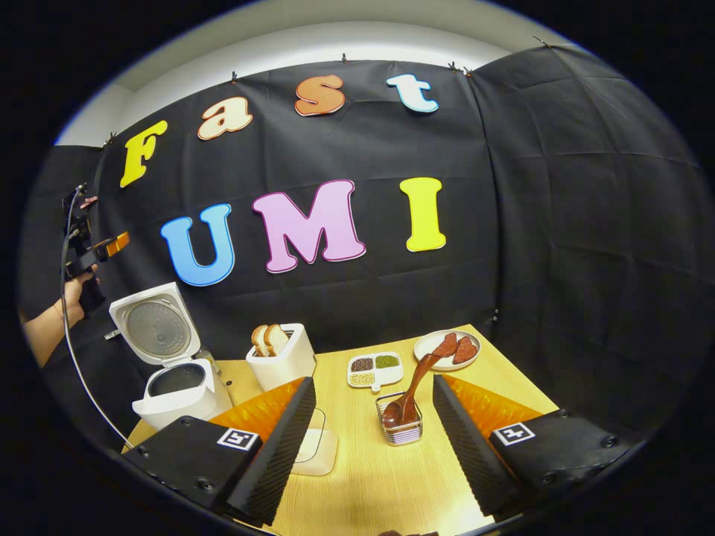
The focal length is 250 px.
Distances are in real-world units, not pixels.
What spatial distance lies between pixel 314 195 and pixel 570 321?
1.072 metres

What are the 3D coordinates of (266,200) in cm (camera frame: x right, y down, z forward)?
(-33.0, -27.5, 78.4)

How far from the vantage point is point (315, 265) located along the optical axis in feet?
2.767

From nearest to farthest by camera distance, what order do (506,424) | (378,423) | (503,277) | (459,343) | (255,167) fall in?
(506,424) < (378,423) < (459,343) < (255,167) < (503,277)

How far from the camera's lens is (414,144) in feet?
2.593

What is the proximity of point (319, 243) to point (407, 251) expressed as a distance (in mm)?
320

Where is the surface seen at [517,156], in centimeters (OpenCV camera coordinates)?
(63.4, -52.0, 70.1)

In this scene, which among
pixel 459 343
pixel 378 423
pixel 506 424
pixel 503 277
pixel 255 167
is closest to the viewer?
pixel 506 424

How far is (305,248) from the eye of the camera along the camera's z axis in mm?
831

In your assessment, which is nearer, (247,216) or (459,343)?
(459,343)

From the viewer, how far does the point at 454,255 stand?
0.879 m

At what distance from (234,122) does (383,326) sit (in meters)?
1.138

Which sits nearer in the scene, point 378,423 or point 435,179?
point 378,423

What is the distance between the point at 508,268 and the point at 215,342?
4.223ft

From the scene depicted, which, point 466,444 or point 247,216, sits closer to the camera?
point 466,444

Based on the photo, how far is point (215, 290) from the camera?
0.812m

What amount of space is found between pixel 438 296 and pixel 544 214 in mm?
568

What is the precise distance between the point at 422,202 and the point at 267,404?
86.3 cm

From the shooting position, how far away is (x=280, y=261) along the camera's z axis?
2.727 ft

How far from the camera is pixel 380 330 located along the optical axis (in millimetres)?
906

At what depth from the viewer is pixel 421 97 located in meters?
0.751

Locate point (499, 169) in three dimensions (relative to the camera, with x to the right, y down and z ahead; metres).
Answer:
(0.594, -0.483, 0.800)

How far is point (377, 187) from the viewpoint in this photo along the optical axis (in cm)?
81.2
